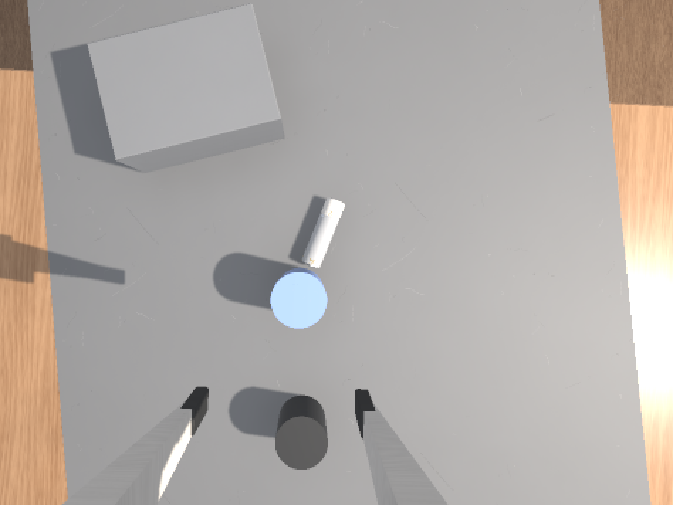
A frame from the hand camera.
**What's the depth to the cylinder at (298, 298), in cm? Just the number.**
25.5

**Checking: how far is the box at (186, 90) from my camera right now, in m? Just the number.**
0.243

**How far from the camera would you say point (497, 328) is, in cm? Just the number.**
31.3

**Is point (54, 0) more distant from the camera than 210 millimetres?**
yes

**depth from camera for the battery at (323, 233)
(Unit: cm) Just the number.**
28.7

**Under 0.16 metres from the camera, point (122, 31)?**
no

